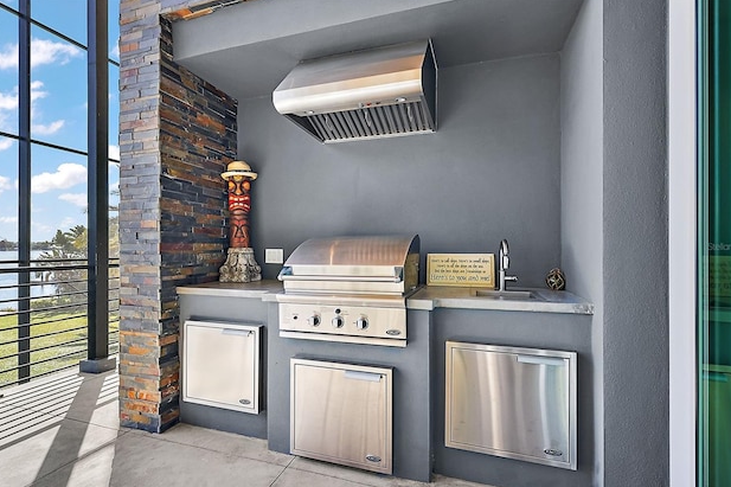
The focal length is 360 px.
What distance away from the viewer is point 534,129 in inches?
100

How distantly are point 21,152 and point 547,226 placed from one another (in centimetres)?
457

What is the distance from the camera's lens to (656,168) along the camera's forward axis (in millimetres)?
1543

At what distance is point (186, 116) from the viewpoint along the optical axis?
9.11 ft

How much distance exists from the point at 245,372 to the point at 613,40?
2684mm

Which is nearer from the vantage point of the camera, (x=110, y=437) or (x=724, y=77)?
(x=724, y=77)

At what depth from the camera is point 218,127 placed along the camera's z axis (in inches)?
122

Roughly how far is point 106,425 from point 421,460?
221cm

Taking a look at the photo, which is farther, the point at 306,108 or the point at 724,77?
the point at 306,108

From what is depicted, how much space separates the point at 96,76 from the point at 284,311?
10.3ft

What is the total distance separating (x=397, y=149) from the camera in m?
2.86

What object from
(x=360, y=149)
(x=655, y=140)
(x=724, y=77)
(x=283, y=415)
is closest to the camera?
(x=724, y=77)

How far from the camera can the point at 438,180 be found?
9.05ft

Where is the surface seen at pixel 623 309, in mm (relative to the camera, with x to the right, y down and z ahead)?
(1120, 288, 1560)

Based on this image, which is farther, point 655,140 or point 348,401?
point 348,401

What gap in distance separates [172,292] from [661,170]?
292 cm

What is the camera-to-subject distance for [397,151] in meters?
2.86

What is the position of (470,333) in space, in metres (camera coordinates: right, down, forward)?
(0.58, 0.49, 1.98)

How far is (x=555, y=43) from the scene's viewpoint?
238 cm

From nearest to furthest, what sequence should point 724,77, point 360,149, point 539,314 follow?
1. point 724,77
2. point 539,314
3. point 360,149

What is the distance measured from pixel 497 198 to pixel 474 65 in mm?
997

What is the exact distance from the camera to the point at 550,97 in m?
2.52

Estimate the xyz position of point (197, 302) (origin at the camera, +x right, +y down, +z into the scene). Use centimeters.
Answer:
(-120, 42, 261)
